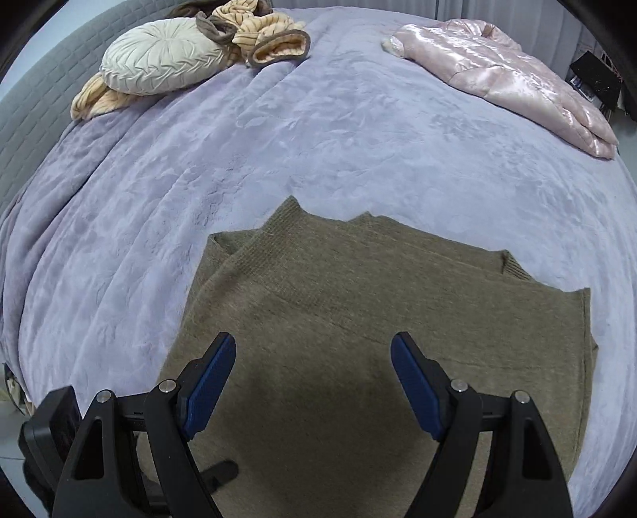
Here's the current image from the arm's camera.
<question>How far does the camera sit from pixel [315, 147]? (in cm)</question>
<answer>25.0</answer>
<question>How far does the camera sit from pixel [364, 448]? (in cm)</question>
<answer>14.1</answer>
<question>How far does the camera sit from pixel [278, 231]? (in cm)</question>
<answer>20.7</answer>
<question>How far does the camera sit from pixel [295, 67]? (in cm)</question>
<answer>34.5</answer>
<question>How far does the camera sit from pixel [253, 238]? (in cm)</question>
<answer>20.7</answer>
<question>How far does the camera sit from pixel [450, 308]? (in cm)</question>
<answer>17.0</answer>
